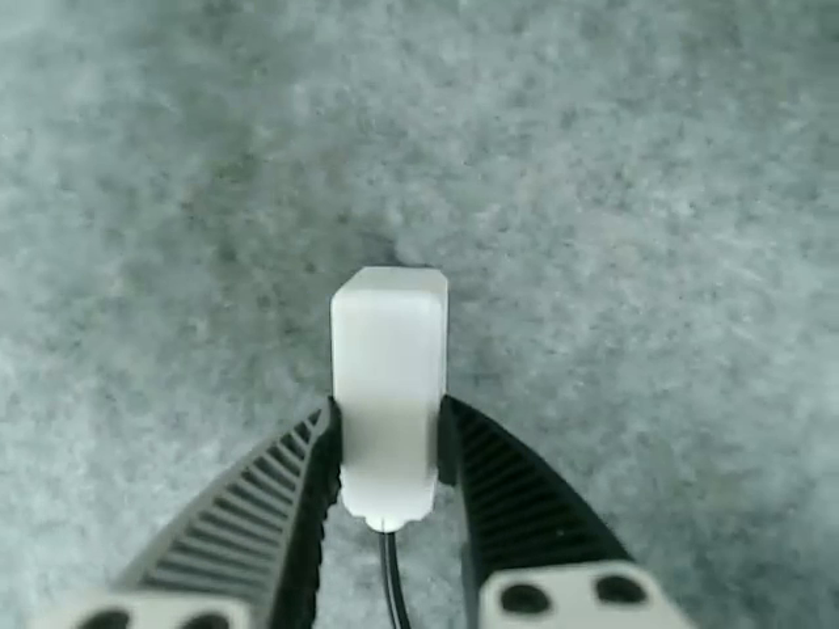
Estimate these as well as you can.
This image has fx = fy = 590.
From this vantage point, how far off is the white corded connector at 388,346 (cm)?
11.5 centimetres.
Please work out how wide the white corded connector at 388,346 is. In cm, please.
Roughly 2.2 centimetres.
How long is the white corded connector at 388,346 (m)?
Probably 0.057 metres.
